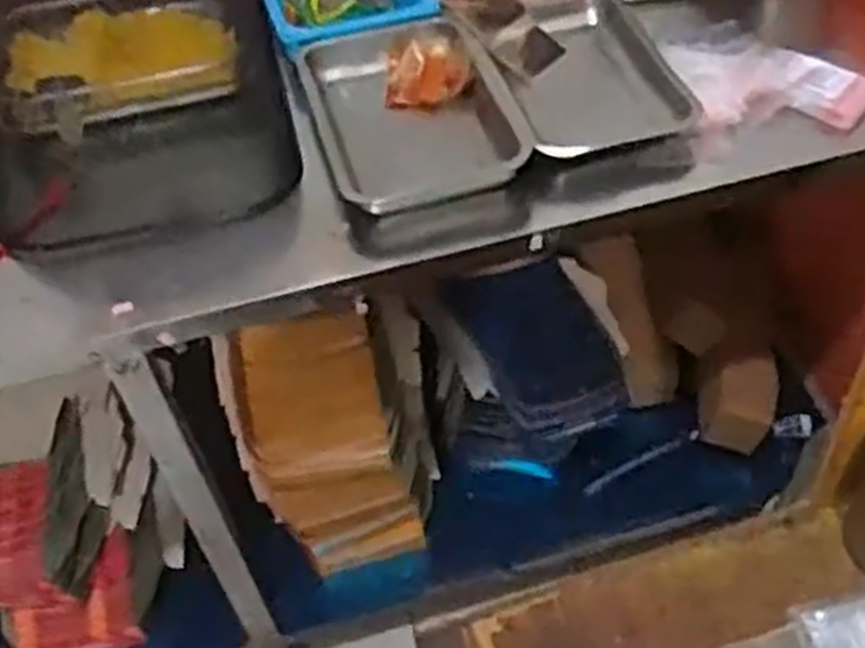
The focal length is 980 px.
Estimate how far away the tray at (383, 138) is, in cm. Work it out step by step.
Edge pixels: (318, 141), (510, 89)
Physical size ≈ 22.6 cm
Size in the image = √((510 - 318)² + (141 - 89)²) = 199 px
Distance = focal length · physical size / size in the image = 980 · 22.6 / 199 = 111.3 cm
